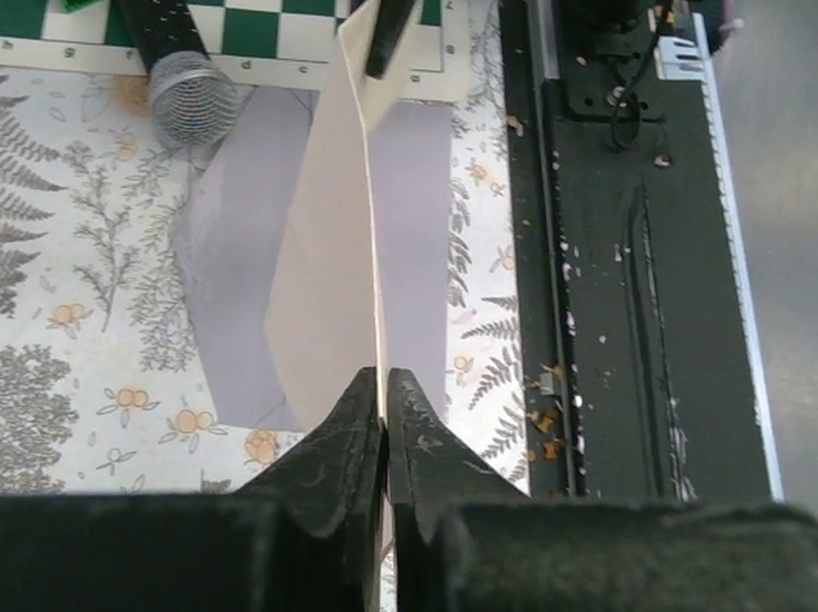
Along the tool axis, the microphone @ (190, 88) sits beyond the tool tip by 24.8 cm.
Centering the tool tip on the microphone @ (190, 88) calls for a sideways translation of 11.4 cm to the left.
